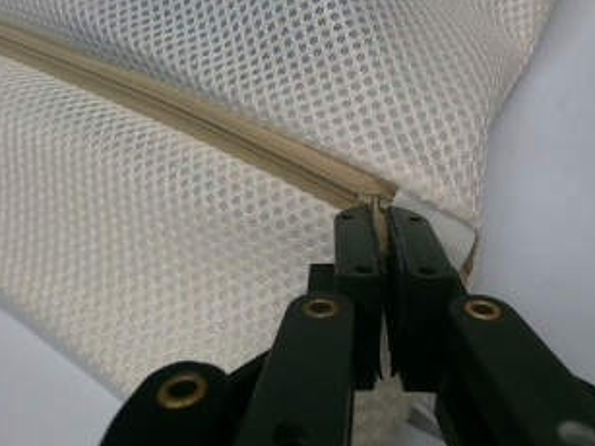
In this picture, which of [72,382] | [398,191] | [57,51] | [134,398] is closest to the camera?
[134,398]

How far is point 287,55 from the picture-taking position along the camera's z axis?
13.3 centimetres

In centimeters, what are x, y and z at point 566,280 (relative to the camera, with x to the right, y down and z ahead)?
(8.6, 1.8, 12.6)

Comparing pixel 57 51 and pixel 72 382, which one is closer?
pixel 72 382

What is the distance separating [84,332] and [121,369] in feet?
0.067

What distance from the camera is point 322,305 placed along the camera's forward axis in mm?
72

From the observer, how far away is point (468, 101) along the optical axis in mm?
120

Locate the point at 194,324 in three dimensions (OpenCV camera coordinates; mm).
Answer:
(-28, 28, 119)

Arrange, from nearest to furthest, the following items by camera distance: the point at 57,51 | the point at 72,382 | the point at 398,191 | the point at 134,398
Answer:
the point at 134,398 → the point at 398,191 → the point at 72,382 → the point at 57,51

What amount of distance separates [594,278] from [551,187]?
3.7cm

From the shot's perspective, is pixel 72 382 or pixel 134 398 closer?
pixel 134 398

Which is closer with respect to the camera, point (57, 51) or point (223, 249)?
point (223, 249)

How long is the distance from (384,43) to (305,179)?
47 mm

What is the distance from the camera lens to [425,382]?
0.252 feet

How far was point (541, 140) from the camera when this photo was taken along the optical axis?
156mm

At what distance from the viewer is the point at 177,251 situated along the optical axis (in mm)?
129

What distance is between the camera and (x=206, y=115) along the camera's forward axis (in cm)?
14.2

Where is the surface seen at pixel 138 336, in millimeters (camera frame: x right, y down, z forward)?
(-45, 33, 125)

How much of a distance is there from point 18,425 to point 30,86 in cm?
13.0

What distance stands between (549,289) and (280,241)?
8.7cm

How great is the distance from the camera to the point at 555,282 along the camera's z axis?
0.416ft

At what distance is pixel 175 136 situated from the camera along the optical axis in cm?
14.8

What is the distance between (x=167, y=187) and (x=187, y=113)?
0.029 metres
